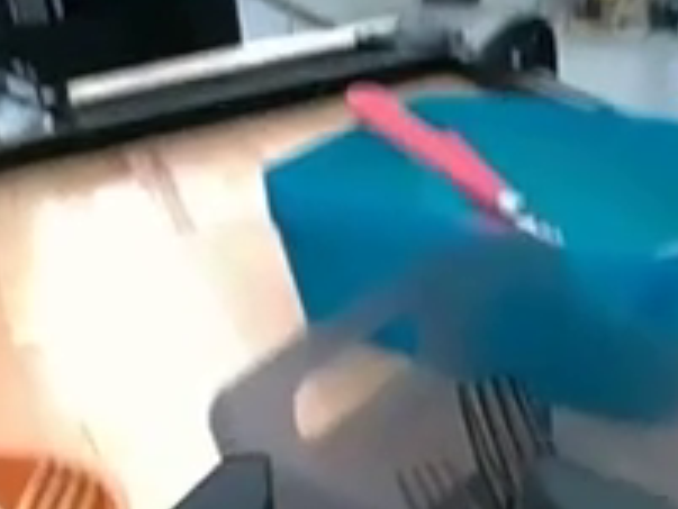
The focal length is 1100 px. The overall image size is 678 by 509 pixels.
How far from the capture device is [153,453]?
396 mm

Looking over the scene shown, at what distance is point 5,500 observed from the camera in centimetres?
26.1

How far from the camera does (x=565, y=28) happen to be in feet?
14.337

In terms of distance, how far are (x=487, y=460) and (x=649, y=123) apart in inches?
7.58

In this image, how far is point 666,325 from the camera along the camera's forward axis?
36.6 centimetres

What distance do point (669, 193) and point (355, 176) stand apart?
136mm

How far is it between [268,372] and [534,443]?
10.4 cm

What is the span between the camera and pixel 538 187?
509 millimetres

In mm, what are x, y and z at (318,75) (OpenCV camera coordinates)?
(-15, -124, 783)

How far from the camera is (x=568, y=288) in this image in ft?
1.128

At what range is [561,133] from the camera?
494mm

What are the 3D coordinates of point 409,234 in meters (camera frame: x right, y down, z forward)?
(0.027, -0.007, 0.434)

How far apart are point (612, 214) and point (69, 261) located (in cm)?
27.3

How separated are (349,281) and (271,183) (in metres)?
0.051

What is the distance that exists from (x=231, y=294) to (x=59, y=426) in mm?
120

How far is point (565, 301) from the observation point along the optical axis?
344 millimetres

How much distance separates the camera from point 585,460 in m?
0.357

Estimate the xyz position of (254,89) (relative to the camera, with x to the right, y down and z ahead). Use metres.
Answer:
(-0.059, -0.113, 0.768)
